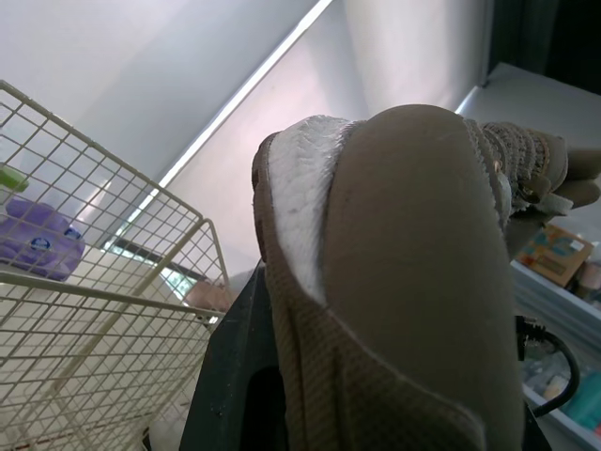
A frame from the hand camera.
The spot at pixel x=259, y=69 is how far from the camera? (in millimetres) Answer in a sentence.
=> The camera is separated from the spot at pixel x=259, y=69 by 1109 millimetres.
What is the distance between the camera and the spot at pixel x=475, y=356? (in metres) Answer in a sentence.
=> The distance between the lens and the spot at pixel x=475, y=356 is 0.061 metres.
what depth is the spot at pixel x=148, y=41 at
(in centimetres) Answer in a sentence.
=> The camera is separated from the spot at pixel x=148, y=41 by 84.1 centimetres.
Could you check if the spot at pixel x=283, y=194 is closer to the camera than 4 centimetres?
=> no
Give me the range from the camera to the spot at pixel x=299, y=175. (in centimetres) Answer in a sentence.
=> In this image, the depth of the spot at pixel x=299, y=175 is roughly 7.3 centimetres.
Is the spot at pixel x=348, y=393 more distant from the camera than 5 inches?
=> no
